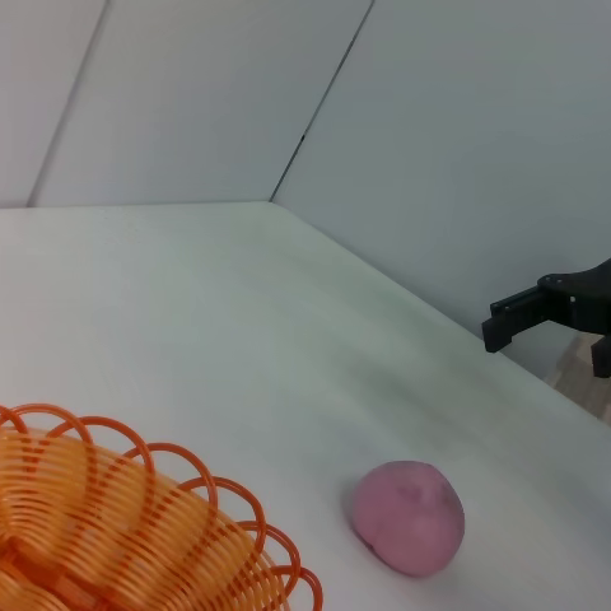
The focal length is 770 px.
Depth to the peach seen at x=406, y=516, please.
about 0.412 metres
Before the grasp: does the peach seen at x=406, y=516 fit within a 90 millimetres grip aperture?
yes
